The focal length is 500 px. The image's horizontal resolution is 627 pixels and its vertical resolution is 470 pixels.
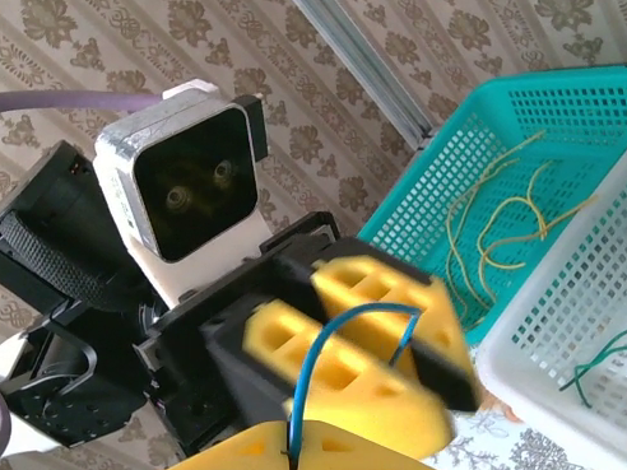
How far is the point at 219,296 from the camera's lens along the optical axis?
16.6 cm

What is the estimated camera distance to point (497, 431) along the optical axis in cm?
50.0

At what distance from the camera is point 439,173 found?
2.315ft

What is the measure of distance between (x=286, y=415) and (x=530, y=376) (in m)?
0.393

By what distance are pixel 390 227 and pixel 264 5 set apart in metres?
0.415

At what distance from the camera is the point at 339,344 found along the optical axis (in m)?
0.136

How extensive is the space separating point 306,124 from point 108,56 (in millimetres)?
335

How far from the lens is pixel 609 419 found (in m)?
0.436

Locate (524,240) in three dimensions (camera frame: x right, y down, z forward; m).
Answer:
(0.256, 0.007, 0.618)

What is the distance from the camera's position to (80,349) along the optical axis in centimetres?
24.3

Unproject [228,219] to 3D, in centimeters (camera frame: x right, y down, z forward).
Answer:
(-3.0, -0.5, 17.4)

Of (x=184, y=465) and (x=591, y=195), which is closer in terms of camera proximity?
(x=184, y=465)

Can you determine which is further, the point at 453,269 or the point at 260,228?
the point at 453,269

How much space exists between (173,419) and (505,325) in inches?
13.99

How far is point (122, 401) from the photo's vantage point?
247 mm

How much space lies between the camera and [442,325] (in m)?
0.146

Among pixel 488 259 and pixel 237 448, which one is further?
pixel 488 259

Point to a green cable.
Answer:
[605,354]
